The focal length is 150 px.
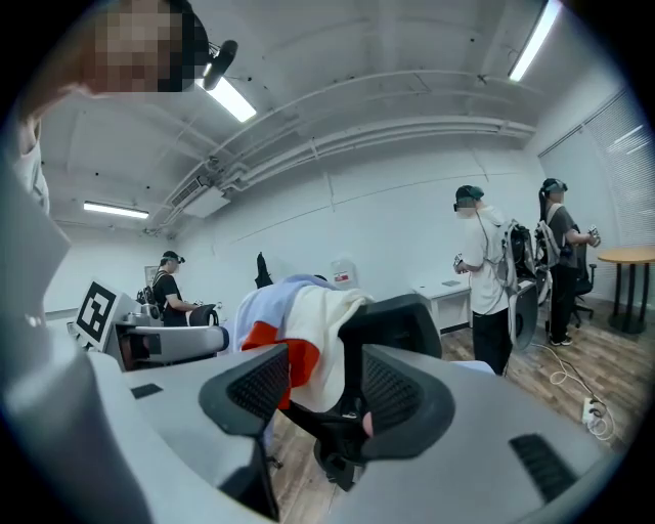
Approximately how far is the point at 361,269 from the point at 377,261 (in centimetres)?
23.2

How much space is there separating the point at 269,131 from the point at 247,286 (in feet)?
8.428

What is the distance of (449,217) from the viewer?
67.95 inches

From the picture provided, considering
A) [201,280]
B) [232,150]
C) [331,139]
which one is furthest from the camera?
[201,280]

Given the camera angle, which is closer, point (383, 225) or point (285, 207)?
point (383, 225)

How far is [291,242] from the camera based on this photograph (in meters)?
2.293

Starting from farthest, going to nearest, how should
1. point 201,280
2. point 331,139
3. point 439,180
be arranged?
point 201,280 → point 439,180 → point 331,139

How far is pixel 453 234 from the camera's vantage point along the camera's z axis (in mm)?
1715

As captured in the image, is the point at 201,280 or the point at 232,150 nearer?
the point at 232,150

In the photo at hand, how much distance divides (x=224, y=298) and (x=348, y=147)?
326.6 cm

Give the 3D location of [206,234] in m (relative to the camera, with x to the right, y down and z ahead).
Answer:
(-2.599, -0.680, 2.805)

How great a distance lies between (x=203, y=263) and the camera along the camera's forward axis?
9.265 ft

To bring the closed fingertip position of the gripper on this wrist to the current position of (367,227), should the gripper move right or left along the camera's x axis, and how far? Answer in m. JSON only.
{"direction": "right", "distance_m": 0.563}

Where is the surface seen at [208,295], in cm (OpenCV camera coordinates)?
(-251.7, 61.4, 278.6)

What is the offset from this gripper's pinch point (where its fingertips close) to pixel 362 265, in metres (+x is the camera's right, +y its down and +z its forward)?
(0.490, -0.063, 1.934)

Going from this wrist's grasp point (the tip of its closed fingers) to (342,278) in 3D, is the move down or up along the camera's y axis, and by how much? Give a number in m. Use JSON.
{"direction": "down", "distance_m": 0.102}

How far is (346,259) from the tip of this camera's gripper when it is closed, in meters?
1.841

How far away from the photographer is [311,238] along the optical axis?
2.212 m

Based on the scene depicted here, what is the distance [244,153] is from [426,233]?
9.269 feet

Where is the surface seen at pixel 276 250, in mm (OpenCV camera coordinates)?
(-786, -254, 2356)

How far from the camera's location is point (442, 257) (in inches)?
69.50

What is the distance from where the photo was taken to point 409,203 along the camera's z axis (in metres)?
1.867

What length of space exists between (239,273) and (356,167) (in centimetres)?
260.7

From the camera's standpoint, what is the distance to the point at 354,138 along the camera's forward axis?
1564 millimetres

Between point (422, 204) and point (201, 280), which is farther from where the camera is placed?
point (201, 280)

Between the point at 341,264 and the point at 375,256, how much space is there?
1.600ft

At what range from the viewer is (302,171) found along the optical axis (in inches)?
88.47
